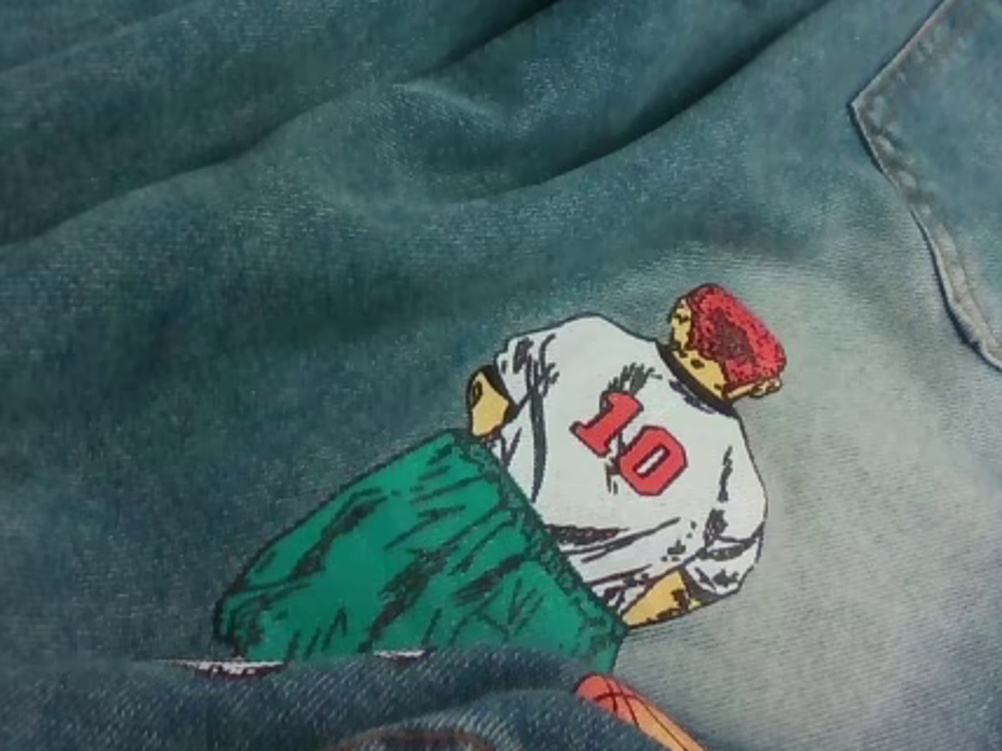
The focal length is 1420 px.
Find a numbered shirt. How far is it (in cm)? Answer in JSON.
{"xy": [635, 471], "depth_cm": 25.7}
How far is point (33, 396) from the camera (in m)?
0.206
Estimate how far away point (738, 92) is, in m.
0.298
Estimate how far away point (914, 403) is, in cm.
29.7
